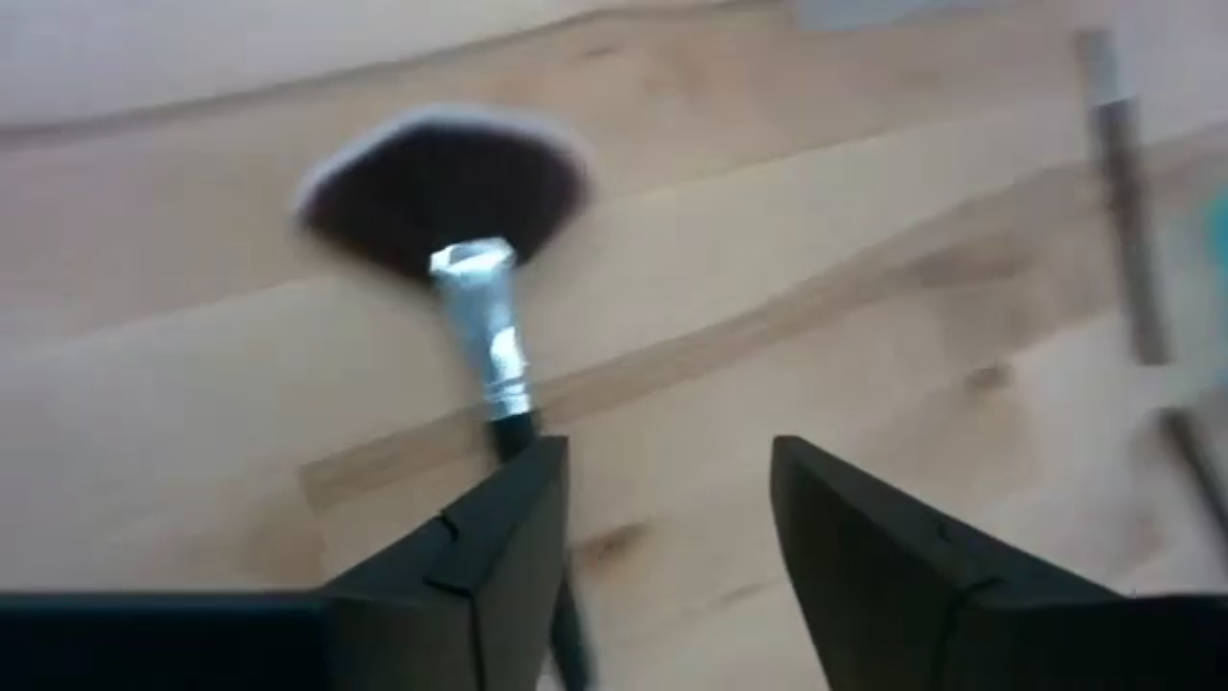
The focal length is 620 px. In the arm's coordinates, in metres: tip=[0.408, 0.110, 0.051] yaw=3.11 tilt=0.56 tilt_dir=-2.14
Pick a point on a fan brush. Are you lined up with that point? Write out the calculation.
Fan brush: pixel (461, 250)
Going straight down, the gripper lands at: (584, 450)
Gap right in the picture ~ -0.036 m
Gap up in the picture ~ 0.052 m
Picture right, in the arm's axes = (cos(yaw), sin(yaw)) = (cos(3.11), sin(3.11)) = (-1.000, 0.032)
Picture up, in the arm's axes = (-sin(yaw), cos(yaw)) = (-0.032, -1.000)
Move = gap right * picture right + gap up * picture up = -0.036 * (-1.000, 0.032) + 0.052 * (-0.032, -1.000) = (0.034, -0.053) m
New position = tip + move = (0.408, 0.110) + (0.034, -0.053) = (0.442, 0.057) m
Distance to move = sqrt(0.034**2 + (-0.053)**2) = 0.063 m
Lined up (within 0.02 m)? 0.063 >= 0.02, so no
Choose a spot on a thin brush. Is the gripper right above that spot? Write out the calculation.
Thin brush: pixel (1125, 212)
Going straight down, the gripper lands at: (584, 450)
Gap right in the picture ~ 0.222 m
Gap up in the picture ~ 0.092 m
Picture right, in the arm's axes = (cos(yaw), sin(yaw)) = (cos(3.11), sin(3.11)) = (-1.000, 0.032)
Picture up, in the arm's axes = (-sin(yaw), cos(yaw)) = (-0.032, -1.000)
Move = gap right * picture right + gap up * picture up = 0.222 * (-1.000, 0.032) + 0.092 * (-0.032, -1.000) = (-0.225, -0.085) m
New position = tip + move = (0.408, 0.110) + (-0.225, -0.085) = (0.183, 0.025) m
Distance to move = sqrt((-0.225)**2 + (-0.085)**2) = 0.241 m
Lined up (within 0.02 m)? 0.241 >= 0.02, so no
